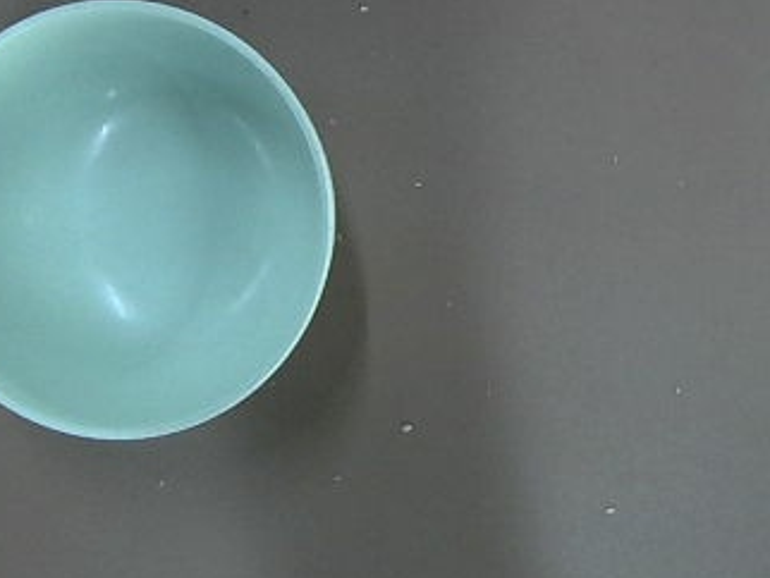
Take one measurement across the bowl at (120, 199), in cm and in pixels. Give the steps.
Physical span ≈ 13.5 cm
Edge pixels: (118, 1), (118, 438)
Apparent span = 438 − 1 = 437 px
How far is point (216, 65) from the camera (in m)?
0.357
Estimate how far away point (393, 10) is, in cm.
38.7
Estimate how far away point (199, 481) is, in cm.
39.8
